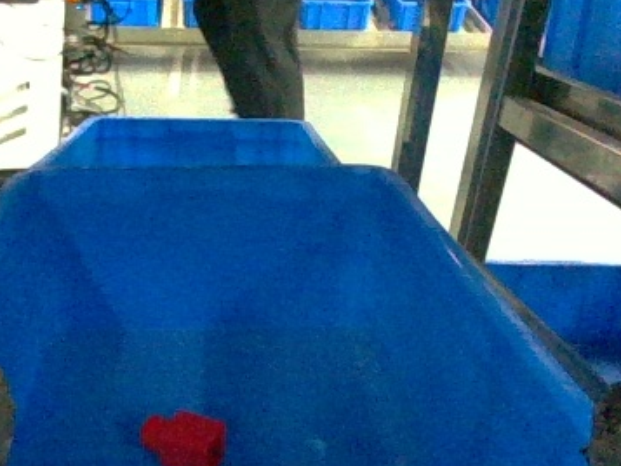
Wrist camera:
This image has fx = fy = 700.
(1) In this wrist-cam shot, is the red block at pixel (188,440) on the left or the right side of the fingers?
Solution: left
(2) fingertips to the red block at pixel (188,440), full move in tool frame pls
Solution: 40 mm left, 295 mm down and 280 mm forward
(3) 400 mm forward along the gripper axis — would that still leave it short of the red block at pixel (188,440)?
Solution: No
